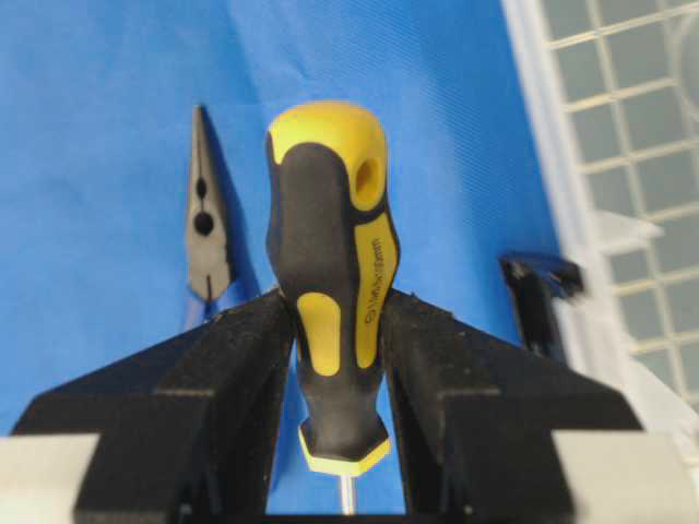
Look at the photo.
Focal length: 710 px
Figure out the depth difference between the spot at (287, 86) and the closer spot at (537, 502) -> Estimated 19.3 cm.
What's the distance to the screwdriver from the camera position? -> About 12.4 cm.
